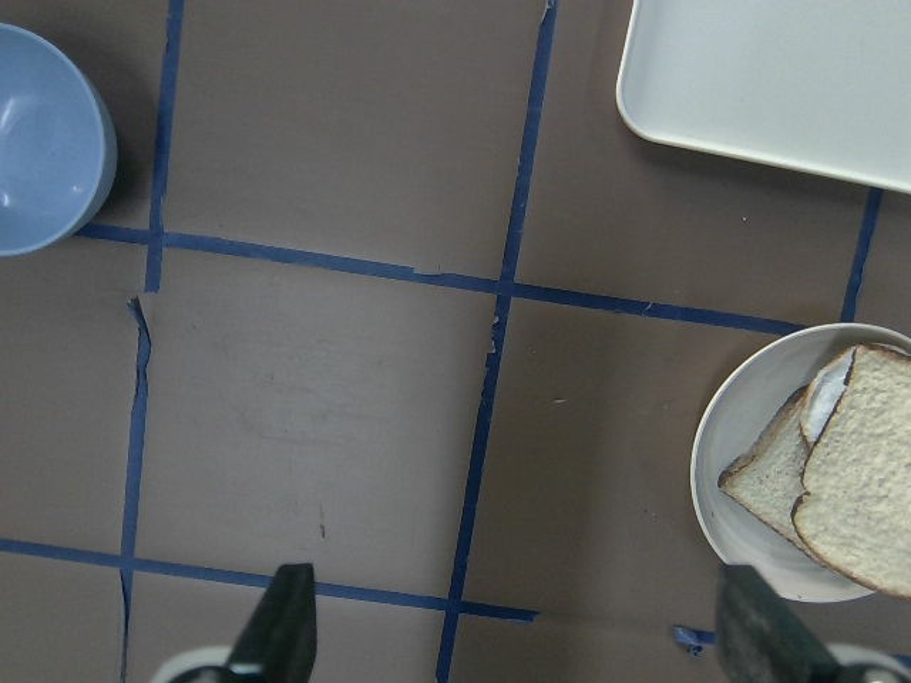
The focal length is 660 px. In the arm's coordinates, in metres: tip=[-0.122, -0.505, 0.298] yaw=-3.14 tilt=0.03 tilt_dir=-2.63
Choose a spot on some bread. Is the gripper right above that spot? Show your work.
Bread: at (851, 512)
Going straight down, the gripper lands at: (470, 382)
Gap right in the image ≈ 0.264 m
Gap up in the image ≈ -0.095 m
Image right, in the arm's axes = (cos(yaw), sin(yaw)) = (cos(-3.14), sin(-3.14)) = (-1.000, -0.002)
Image up, in the arm's axes = (-sin(yaw), cos(yaw)) = (0.002, -1.000)
Move = gap right × image right + gap up × image up = 0.264 × (-1.000, -0.002) + (-0.095) × (0.002, -1.000) = (-0.264, 0.094) m
Goal = tip + move = (-0.122, -0.505) + (-0.264, 0.094) = (-0.386, -0.411) m
Length of the move = √((-0.264)² + 0.094²) = 0.280 m
Lined up (within 0.02 m)? 0.280 ≥ 0.02, so no
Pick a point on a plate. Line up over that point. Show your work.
Plate: at (779, 369)
Going straight down, the gripper lands at: (470, 382)
Gap right in the image ≈ 0.216 m
Gap up in the image ≈ 0.005 m
Image right, in the arm's axes = (cos(yaw), sin(yaw)) = (cos(-3.14), sin(-3.14)) = (-1.000, -0.002)
Image up, in the arm's axes = (-sin(yaw), cos(yaw)) = (0.002, -1.000)
Move = gap right × image right + gap up × image up = 0.216 × (-1.000, -0.002) + 0.005 × (0.002, -1.000) = (-0.216, -0.005) m
Goal = tip + move = (-0.122, -0.505) + (-0.216, -0.005) = (-0.338, -0.510) m
Length of the move = √((-0.216)² + (-0.005)²) = 0.216 m
Already lined up (within 0.02 m)? 0.216 ≥ 0.02, so no
